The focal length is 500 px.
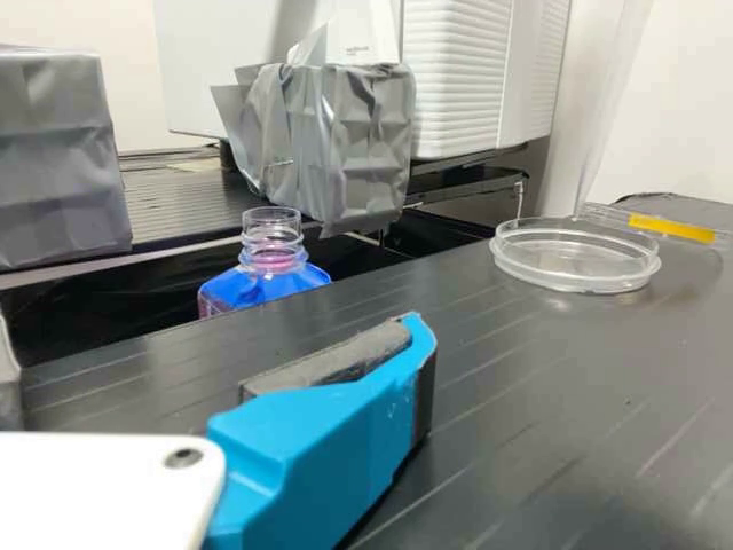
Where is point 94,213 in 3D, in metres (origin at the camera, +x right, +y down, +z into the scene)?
(-0.166, -0.038, 0.308)

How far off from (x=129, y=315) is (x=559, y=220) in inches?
20.57

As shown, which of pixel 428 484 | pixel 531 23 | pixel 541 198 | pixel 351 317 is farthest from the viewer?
pixel 541 198

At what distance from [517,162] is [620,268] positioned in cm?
52.7

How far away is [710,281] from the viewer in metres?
0.301

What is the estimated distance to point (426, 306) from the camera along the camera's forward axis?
257mm

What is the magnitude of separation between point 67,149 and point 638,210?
46.5 cm

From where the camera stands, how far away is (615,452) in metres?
0.156

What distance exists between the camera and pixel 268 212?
0.993ft

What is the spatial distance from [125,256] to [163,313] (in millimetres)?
340

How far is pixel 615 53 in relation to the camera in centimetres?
65.1

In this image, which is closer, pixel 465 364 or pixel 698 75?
pixel 465 364

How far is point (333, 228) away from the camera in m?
0.404

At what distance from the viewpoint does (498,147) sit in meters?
0.551

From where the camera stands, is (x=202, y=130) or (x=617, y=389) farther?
(x=202, y=130)

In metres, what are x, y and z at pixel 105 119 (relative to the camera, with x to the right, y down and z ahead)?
(-0.154, -0.092, 0.298)

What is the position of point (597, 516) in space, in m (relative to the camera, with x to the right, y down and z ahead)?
(0.060, 0.063, 0.132)

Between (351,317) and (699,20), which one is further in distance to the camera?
(699,20)

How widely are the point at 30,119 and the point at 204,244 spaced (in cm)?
13.5

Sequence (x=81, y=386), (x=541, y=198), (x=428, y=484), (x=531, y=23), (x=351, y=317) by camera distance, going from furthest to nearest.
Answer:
(x=541, y=198) → (x=531, y=23) → (x=351, y=317) → (x=81, y=386) → (x=428, y=484)

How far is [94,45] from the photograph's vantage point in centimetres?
79.0

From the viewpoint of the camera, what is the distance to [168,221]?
0.406 meters

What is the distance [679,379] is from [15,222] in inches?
13.33
